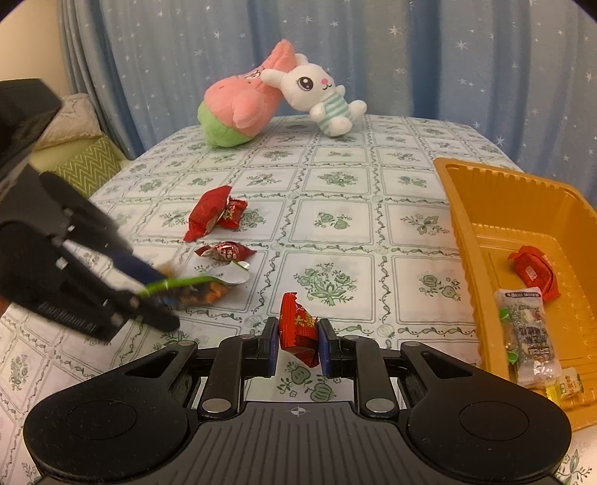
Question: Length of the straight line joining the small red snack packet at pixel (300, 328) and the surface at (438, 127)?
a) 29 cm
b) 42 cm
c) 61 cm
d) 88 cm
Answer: c

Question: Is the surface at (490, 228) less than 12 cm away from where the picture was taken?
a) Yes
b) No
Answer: b

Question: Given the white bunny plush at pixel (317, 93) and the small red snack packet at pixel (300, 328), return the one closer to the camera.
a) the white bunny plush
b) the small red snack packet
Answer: b

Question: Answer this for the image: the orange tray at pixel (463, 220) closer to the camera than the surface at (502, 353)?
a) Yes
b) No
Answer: b

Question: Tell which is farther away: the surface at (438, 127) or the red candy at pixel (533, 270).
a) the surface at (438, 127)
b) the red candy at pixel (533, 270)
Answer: a

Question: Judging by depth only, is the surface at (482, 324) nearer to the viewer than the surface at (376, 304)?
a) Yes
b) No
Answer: a

